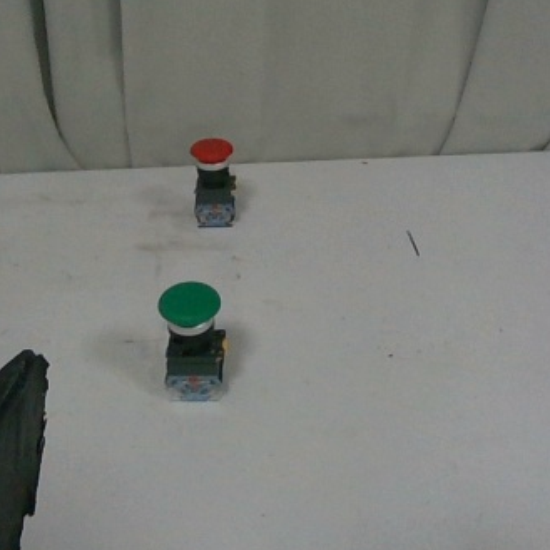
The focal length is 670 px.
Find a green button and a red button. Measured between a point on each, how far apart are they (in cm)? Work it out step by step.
Green button: pixel (189, 305), depth ≈ 40.2 cm
Red button: pixel (211, 152), depth ≈ 58.3 cm
Gap in the image plane ≈ 10.6 cm
Depth gap = 58.3 - 40.2 = 18.1 cm
Straight-line distance = √(gap in the image plane² + depth gap²) = √(10.6² + 18.1²) = 21.0 cm
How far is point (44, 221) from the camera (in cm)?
63.1
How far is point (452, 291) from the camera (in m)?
0.528
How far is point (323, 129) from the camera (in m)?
0.692
